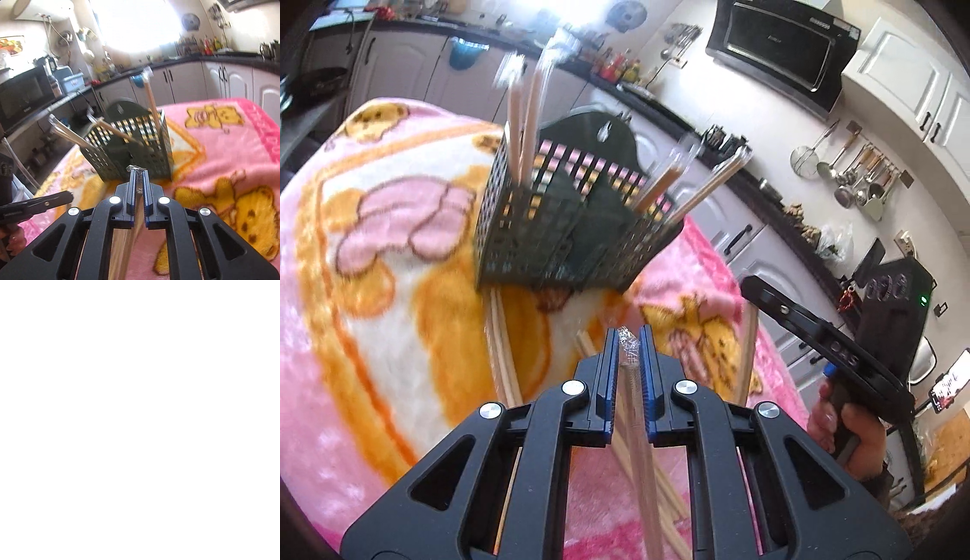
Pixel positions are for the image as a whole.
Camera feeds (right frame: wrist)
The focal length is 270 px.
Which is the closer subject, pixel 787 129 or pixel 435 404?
pixel 435 404

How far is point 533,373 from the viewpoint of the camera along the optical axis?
18.5cm

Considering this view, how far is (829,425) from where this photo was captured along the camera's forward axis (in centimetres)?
12.7

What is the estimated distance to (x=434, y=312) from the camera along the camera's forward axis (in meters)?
0.165

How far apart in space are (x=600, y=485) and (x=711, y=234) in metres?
0.810

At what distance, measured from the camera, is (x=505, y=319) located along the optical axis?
201mm

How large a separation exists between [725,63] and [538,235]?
1.762m

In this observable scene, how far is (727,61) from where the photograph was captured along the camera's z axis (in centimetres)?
112.3

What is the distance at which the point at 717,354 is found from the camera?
33.8 cm

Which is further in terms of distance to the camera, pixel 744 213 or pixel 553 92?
pixel 553 92

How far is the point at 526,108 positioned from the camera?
0.356 feet

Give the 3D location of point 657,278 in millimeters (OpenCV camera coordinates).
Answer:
(47, 6, 373)

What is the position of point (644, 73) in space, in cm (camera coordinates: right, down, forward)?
(14.2, -140.0, 145.2)

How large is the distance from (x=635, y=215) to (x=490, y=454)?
20.0 centimetres

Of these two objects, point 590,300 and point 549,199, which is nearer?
point 549,199

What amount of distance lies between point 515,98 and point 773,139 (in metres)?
1.443

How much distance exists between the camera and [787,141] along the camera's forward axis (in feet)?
3.431

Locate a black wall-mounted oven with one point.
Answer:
(780, 47)

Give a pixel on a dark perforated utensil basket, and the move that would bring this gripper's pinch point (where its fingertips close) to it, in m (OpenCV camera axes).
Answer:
[556, 232], offset (-0.052, -0.067, 0.068)
